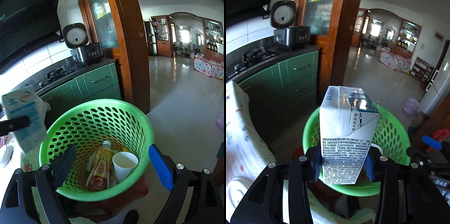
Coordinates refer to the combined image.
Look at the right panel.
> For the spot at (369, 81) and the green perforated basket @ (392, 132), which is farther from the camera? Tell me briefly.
Farther: the spot at (369, 81)
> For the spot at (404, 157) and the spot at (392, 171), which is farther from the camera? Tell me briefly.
Farther: the spot at (404, 157)
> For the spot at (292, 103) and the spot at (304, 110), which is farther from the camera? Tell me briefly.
Farther: the spot at (304, 110)
